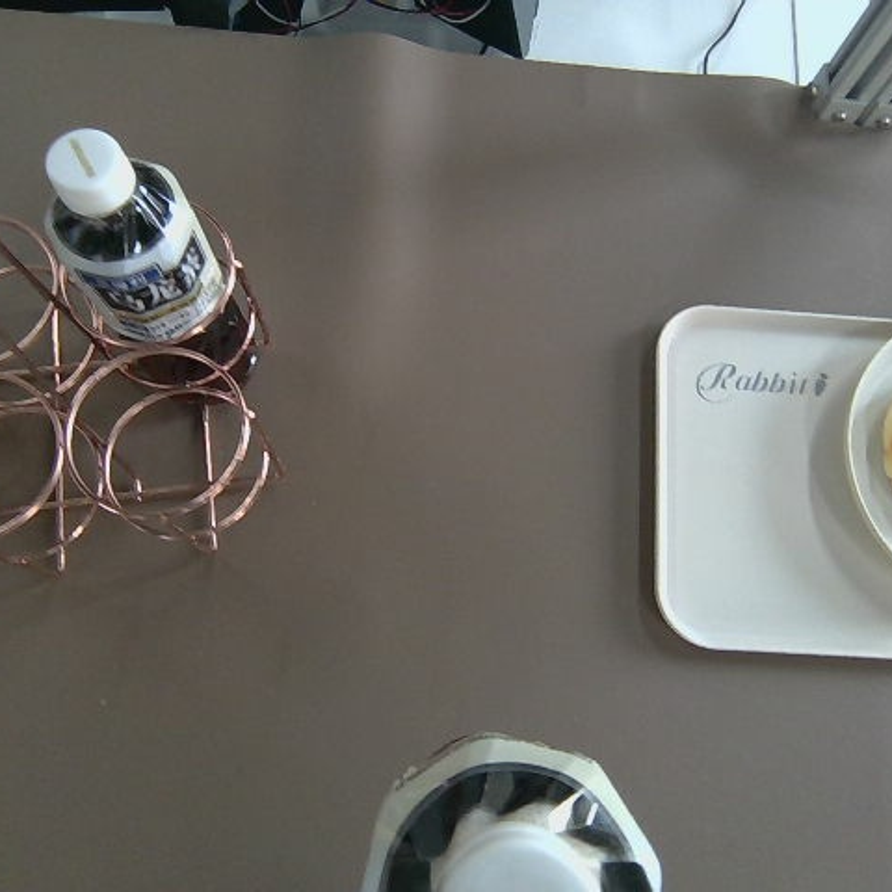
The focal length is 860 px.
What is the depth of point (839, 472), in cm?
54.7
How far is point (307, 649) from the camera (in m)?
0.496
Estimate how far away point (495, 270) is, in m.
0.571
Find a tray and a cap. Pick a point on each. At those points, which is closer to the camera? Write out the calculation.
Tray: at (772, 558), depth ≈ 52.8 cm
Cap: at (90, 168), depth ≈ 32.7 cm
Compare the depths: 32.7 < 52.8
Answer: cap
